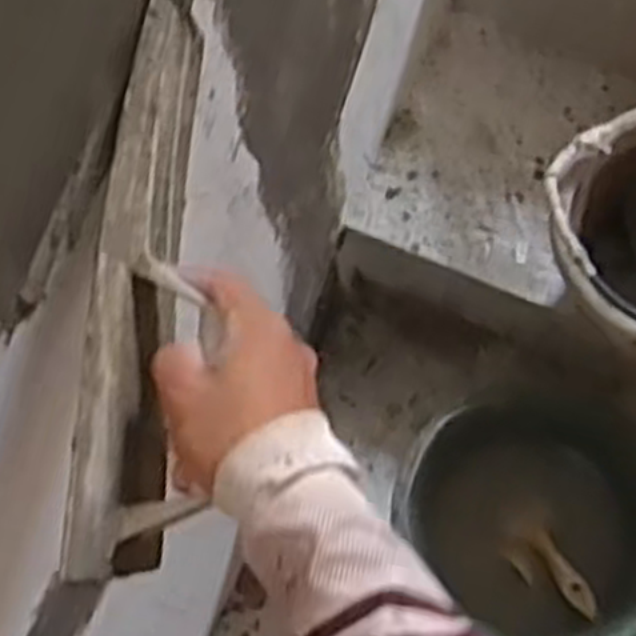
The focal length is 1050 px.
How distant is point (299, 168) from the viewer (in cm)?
89.6

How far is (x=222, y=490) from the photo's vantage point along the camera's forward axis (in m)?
0.467

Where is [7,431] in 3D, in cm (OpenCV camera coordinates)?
(-16.9, 6.2, 58.4)

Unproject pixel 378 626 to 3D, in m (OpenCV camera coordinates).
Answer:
(0.024, 0.124, 0.425)

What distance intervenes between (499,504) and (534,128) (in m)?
0.411

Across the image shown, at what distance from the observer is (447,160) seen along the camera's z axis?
1.131m

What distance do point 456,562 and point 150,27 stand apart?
0.770 metres

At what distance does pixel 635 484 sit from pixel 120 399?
2.304 feet

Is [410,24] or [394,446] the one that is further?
[394,446]

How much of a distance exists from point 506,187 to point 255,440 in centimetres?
71.6

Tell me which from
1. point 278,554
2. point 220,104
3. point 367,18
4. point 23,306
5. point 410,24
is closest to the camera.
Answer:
point 278,554

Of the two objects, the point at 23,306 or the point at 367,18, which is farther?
the point at 367,18

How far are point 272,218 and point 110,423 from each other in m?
0.400

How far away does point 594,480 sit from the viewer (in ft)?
3.575

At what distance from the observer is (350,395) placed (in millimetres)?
1287

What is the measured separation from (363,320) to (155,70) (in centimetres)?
76.3

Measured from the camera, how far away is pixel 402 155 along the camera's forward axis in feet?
3.720

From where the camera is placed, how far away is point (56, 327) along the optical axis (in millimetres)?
591

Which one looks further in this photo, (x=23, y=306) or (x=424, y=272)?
(x=424, y=272)

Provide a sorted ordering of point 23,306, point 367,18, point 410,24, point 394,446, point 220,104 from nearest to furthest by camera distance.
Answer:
point 23,306
point 220,104
point 367,18
point 410,24
point 394,446

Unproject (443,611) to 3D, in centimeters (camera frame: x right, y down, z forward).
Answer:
(5.5, 12.9, 46.1)

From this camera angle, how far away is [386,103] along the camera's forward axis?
108.0cm

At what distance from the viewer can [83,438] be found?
0.489m
